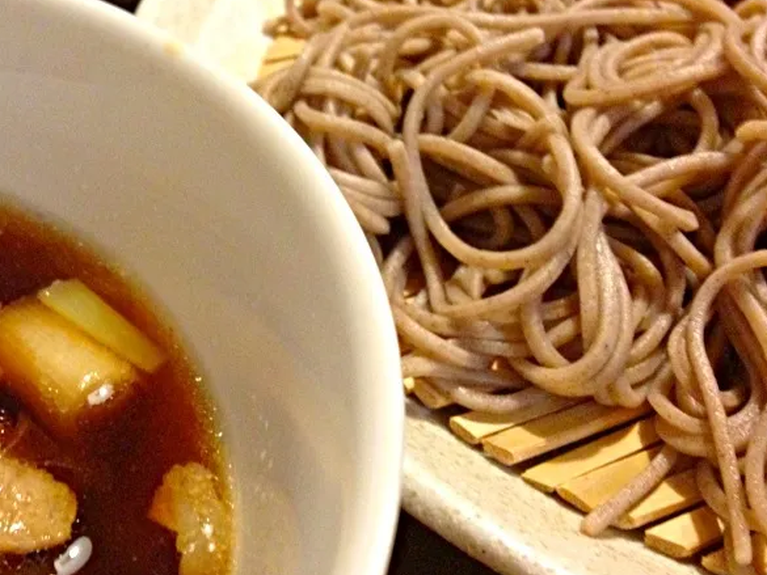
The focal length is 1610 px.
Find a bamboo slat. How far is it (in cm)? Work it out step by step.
Position in the image: (556, 431)
Endpoints: (485, 452), (645, 408)
Apparent size = sqrt((645 - 485)^2 + (452 - 408)^2) = 166 px
Physical size: about 4.0 cm
Depth = focal length * physical size / apparent size = 1610 * 4.0 / 166 = 38.8 cm
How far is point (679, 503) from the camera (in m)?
0.373
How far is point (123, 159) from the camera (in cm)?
30.0
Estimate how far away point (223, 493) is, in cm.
28.6
